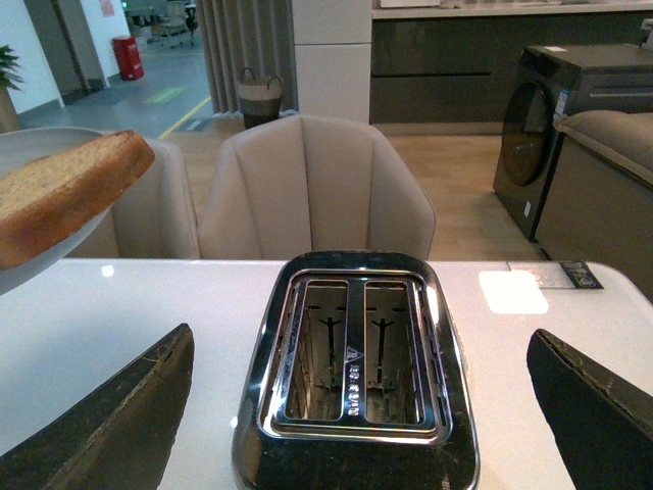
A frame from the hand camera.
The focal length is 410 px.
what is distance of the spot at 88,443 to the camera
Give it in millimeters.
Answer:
It's 63 mm away.
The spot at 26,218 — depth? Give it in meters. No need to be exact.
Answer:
Estimated at 0.19 m.
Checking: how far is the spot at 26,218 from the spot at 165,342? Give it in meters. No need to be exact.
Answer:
approx 0.15 m
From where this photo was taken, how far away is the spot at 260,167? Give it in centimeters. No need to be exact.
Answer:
Roughly 85 cm from the viewpoint.
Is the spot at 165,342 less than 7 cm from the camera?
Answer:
No
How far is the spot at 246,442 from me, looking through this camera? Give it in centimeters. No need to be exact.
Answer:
24 cm or so.
